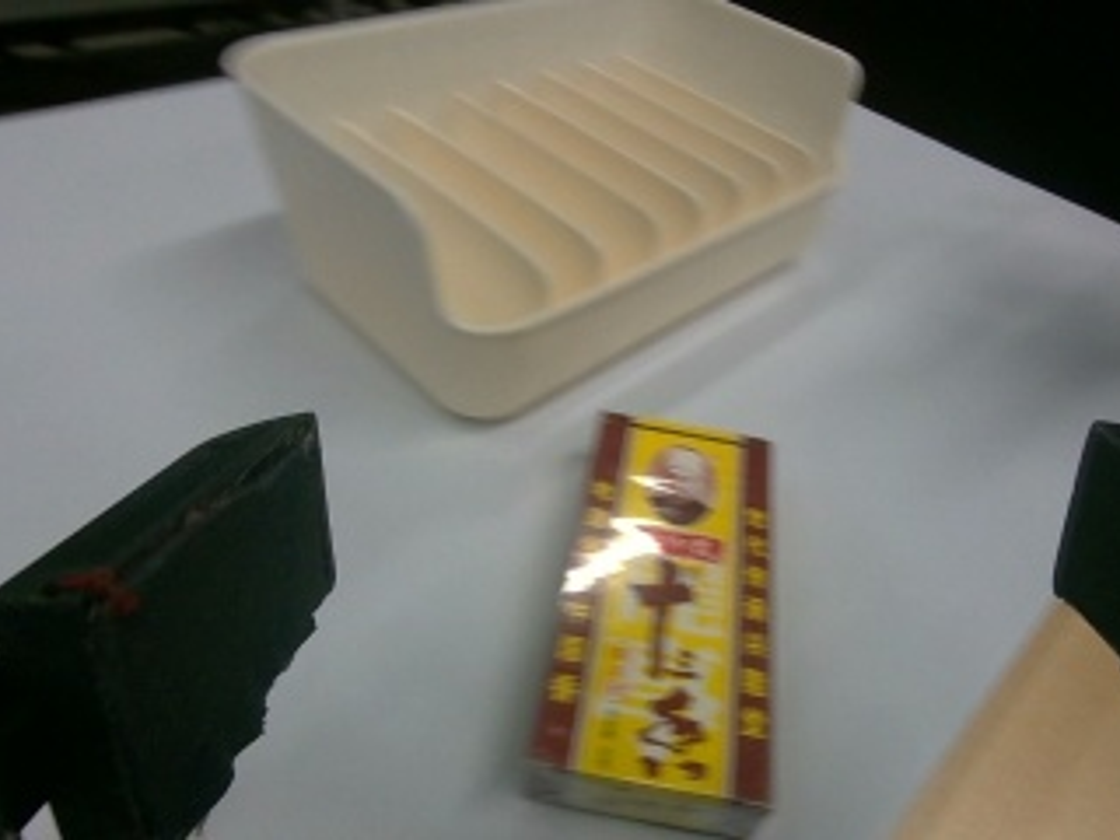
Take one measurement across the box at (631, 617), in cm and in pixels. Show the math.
True size: about 5.7 cm
Edge pixels: (558, 605), (769, 640)
Size in pixels = sqrt((769 - 558)^2 + (640 - 605)^2) = 214 px
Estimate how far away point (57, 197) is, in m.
0.34
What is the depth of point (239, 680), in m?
0.07
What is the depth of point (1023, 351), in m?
0.35
